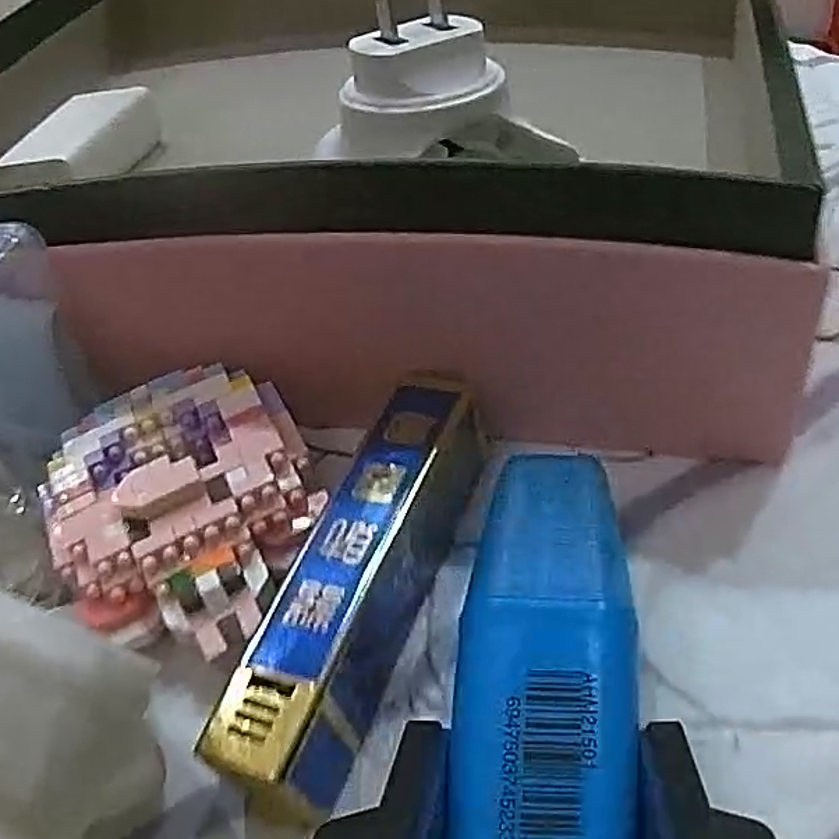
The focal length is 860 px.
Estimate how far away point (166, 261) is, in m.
0.140
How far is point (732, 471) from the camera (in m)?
0.158
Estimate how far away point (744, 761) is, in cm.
12.3
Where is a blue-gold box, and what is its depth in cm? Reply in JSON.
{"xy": [293, 715], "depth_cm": 11.3}
